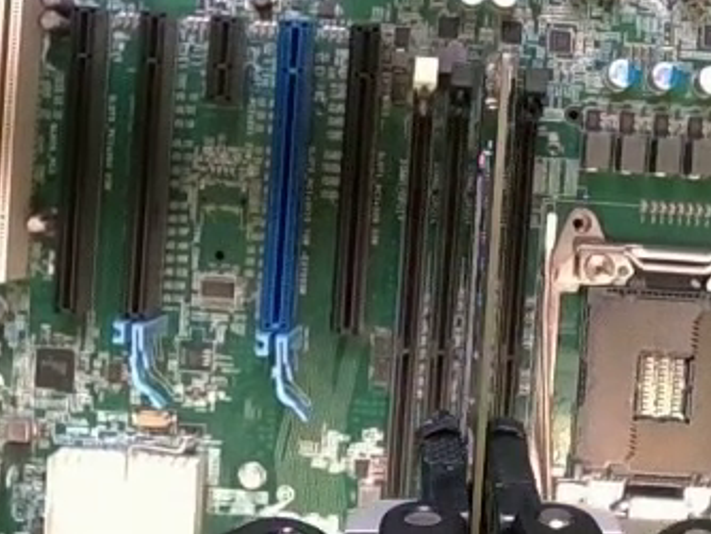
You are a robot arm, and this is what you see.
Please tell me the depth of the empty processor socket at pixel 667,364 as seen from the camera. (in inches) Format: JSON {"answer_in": 9.7}
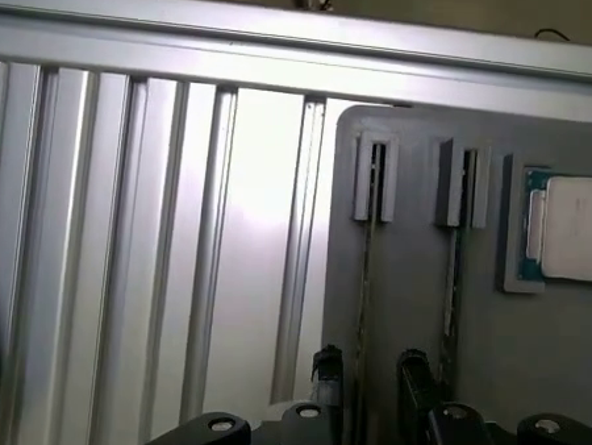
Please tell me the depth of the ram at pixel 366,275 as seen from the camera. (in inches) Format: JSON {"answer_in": 8.6}
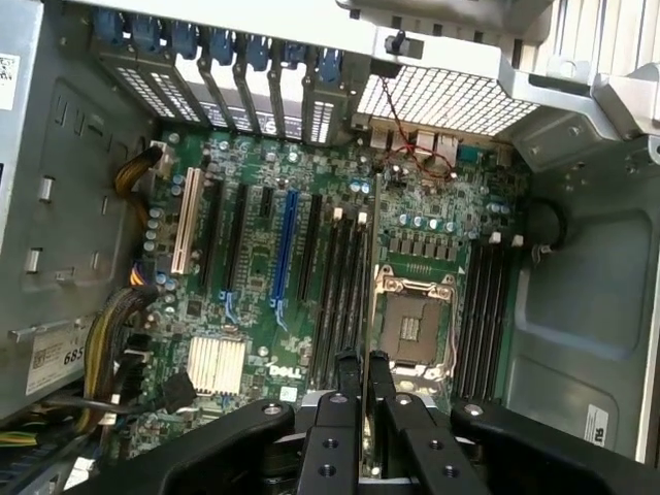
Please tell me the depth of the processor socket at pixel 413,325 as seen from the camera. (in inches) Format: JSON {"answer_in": 13.7}
